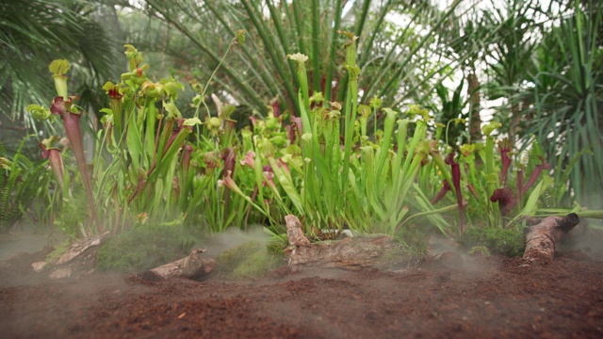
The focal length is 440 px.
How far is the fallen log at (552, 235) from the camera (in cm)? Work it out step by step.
Edge pixels: (571, 212), (534, 261)
True span ≈ 20.3 cm
Apparent span = sqrt((571 - 534)^2 + (261 - 212)^2) = 61 px
Depth = focal length * true span / apparent span = 440 * 20.3 / 61 = 146.4 cm
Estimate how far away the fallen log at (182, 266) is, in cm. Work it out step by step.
Edge pixels: (144, 278), (206, 250)
True span ≈ 20.5 cm
Apparent span = sqrt((206 - 144)^2 + (278 - 250)^2) = 68 px
Depth = focal length * true span / apparent span = 440 * 20.5 / 68 = 132.6 cm
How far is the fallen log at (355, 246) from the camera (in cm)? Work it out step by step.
Edge pixels: (286, 251), (411, 253)
True span ≈ 37.9 cm
Apparent span = sqrt((411 - 286)^2 + (253 - 251)^2) = 125 px
Depth = focal length * true span / apparent span = 440 * 37.9 / 125 = 133.4 cm
